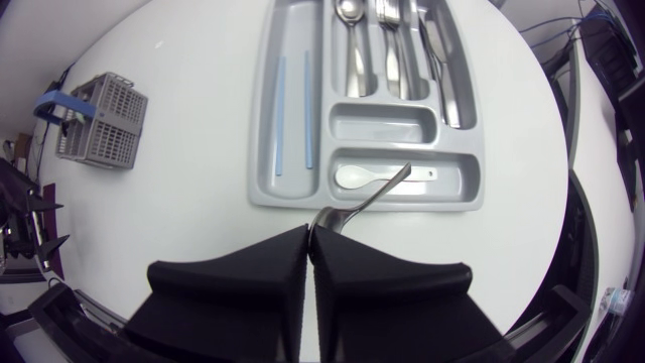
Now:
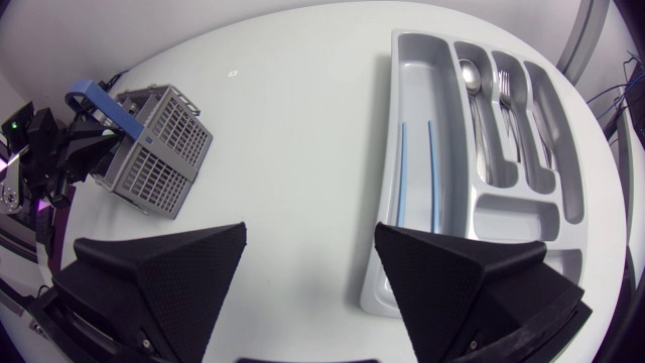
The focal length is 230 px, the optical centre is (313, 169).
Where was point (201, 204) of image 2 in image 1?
[147, 154]
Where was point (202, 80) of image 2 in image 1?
[135, 55]
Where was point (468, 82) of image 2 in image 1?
[347, 11]
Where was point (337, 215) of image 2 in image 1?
[234, 137]
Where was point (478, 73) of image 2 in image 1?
[360, 2]
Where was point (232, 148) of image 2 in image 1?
[162, 105]
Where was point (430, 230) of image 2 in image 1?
[304, 137]
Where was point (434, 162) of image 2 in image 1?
[308, 84]
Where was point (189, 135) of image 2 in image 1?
[130, 102]
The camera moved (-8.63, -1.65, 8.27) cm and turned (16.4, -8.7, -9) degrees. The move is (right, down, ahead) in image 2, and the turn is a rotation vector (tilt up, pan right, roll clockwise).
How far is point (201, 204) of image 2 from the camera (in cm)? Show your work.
Same point in image 1: (147, 154)
Lens distortion: too large to triangulate
Depth by eye ≈ 28.4 cm
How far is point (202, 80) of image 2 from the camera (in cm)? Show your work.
Same point in image 1: (135, 55)
Lens distortion: too large to triangulate
Depth by eye ≈ 42.6 cm
